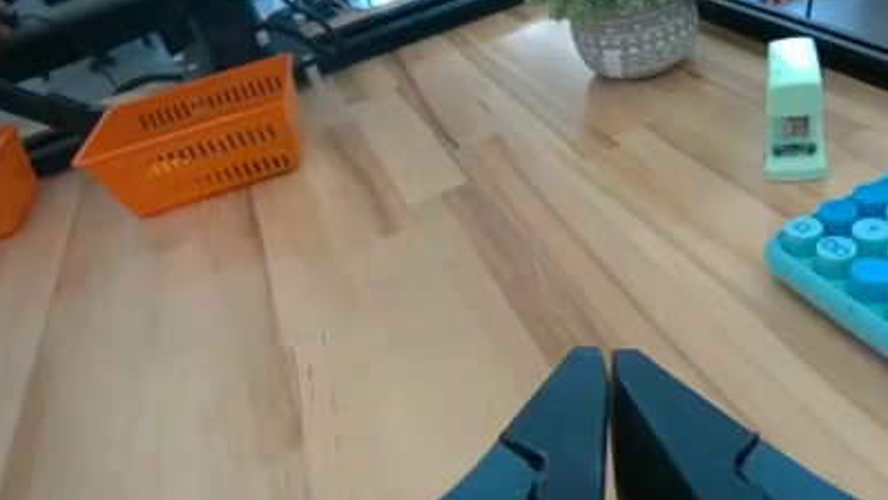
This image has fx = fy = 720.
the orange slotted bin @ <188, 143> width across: 5.7 in
